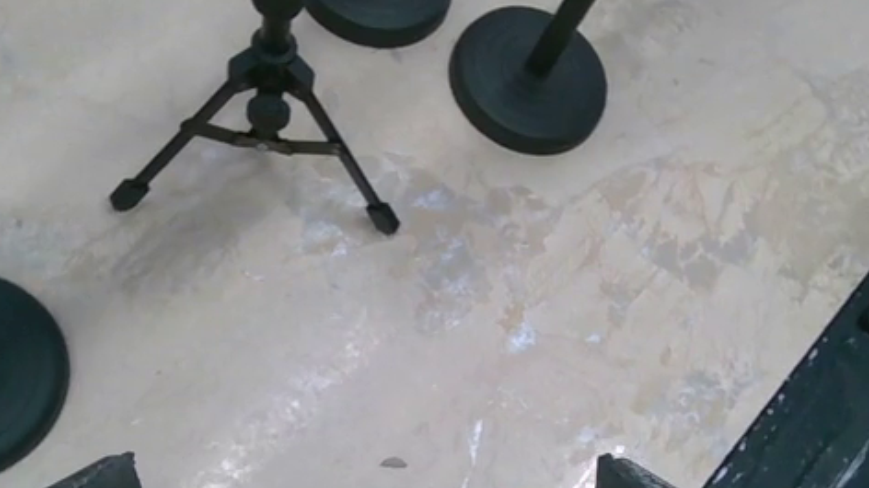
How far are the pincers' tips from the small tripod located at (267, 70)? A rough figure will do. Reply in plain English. 29 centimetres from the fingertips.
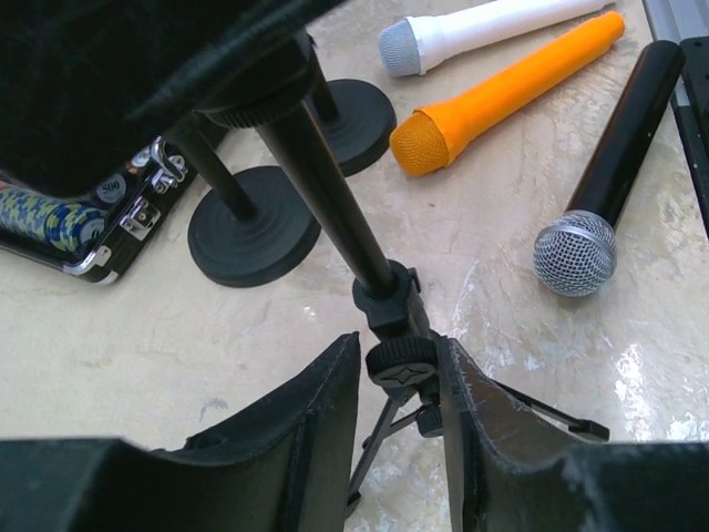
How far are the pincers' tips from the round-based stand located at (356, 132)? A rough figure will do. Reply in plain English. 29 centimetres from the fingertips.
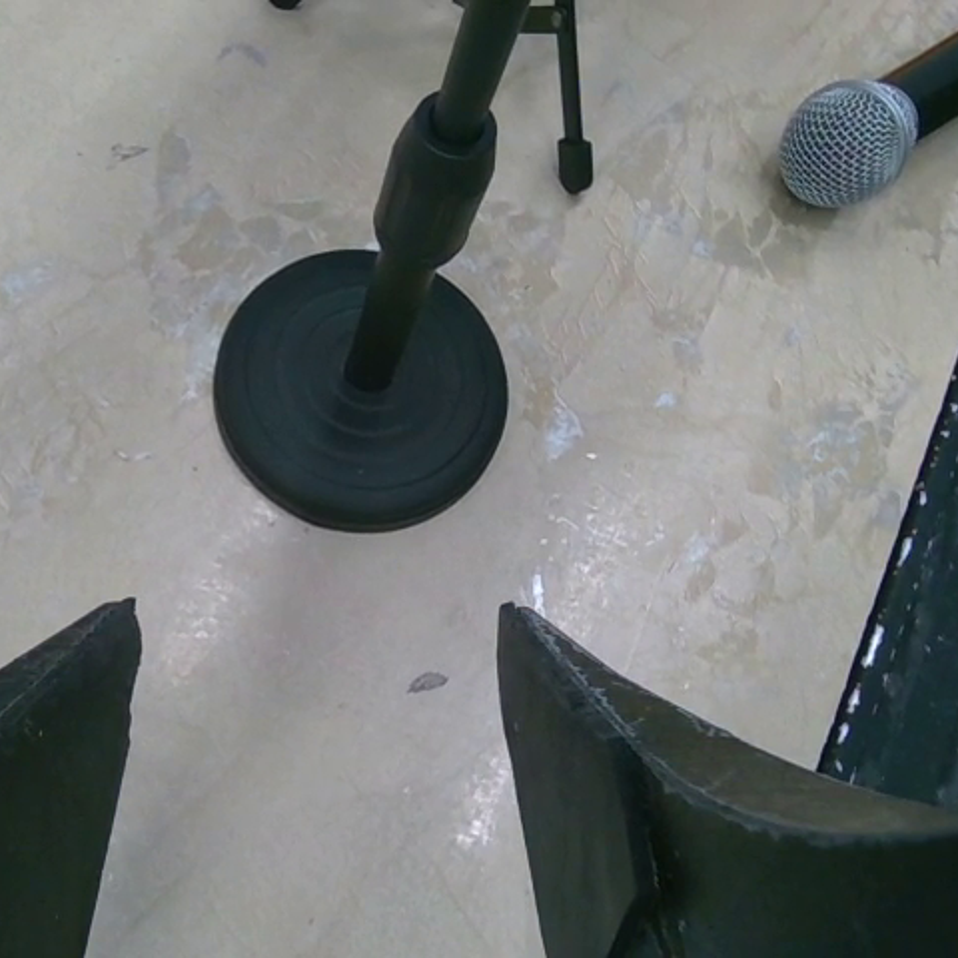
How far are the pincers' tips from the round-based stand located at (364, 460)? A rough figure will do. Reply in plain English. 16 centimetres from the fingertips.
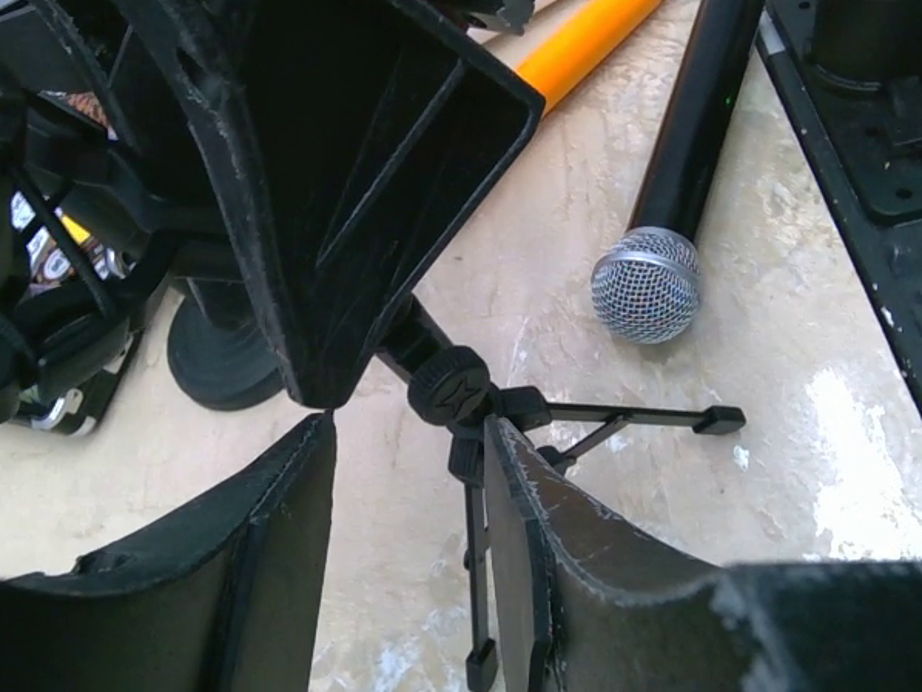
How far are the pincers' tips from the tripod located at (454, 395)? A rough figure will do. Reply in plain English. 3 centimetres from the fingertips.
